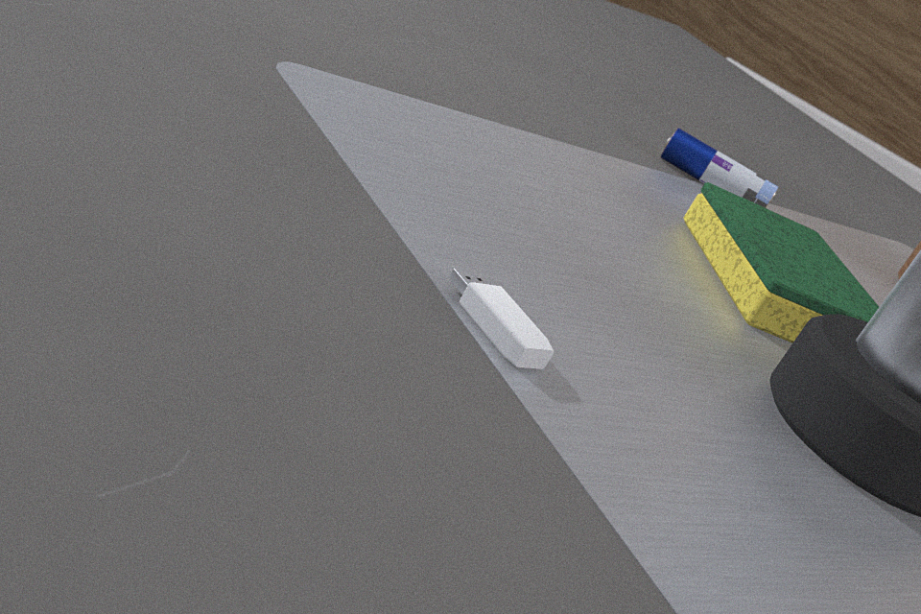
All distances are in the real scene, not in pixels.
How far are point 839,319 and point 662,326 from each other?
0.07 meters

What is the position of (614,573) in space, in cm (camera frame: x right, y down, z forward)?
(4.1, 7.1, 32.5)

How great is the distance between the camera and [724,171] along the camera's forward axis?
72.6 centimetres

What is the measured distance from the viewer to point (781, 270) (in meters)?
0.56

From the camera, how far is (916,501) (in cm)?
44.6

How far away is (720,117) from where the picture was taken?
95.1 centimetres

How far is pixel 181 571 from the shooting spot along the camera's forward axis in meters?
0.25

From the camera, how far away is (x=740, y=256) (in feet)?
1.89

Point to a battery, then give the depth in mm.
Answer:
(716,168), 726 mm

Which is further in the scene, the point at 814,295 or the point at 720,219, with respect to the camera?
the point at 720,219

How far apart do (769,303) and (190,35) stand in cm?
28.3

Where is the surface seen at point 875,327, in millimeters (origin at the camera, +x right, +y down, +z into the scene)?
(160, 8, 468)

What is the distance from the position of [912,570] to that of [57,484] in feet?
0.95

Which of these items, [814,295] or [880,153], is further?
[880,153]

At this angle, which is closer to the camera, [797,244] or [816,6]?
[797,244]

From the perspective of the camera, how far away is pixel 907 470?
442 millimetres

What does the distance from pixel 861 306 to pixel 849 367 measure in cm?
13.1

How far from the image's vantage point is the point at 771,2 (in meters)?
4.01
